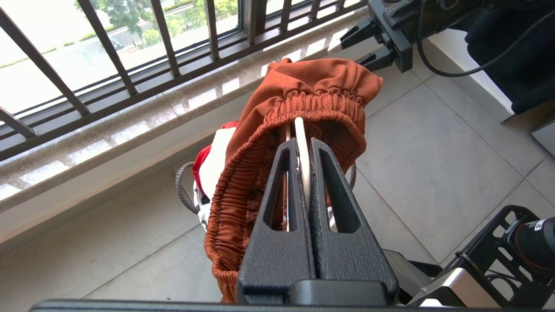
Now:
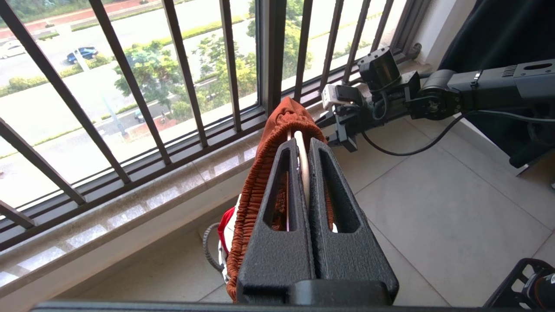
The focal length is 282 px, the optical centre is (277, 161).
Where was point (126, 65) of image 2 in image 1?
out of view
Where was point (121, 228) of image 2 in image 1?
[83, 165]
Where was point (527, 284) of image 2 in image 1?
[508, 229]
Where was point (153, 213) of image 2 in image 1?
[119, 150]
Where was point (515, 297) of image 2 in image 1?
[495, 242]
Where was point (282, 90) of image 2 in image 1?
[267, 13]
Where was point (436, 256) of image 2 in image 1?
[414, 199]
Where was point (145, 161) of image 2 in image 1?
[105, 90]
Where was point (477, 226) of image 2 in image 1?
[456, 171]
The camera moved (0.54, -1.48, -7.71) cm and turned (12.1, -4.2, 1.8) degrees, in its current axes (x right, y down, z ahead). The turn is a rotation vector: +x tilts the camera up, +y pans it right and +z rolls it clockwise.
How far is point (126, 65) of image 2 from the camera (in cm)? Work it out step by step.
Same point in image 1: out of view, so can't triangulate
Estimated depth ≈ 65.3 cm
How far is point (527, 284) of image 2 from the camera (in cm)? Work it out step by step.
Same point in image 1: (508, 229)
Lens distortion: small
Without the rotation = (508, 229) rotated by (-12.1, 4.2, -1.8) degrees = (569, 295)
Shift in x = 569 - 527 = 42 px
Pixels from centre = 569 - 277 = 292 px
Depth = (focal length × move right - pixels from centre × move ahead) / shift = (282 × 0.54 - 292 × (-7.71)) / 42 = (152.28 - (-2251.32)) / 42 = 2403.6 / 42 = 57.2 cm
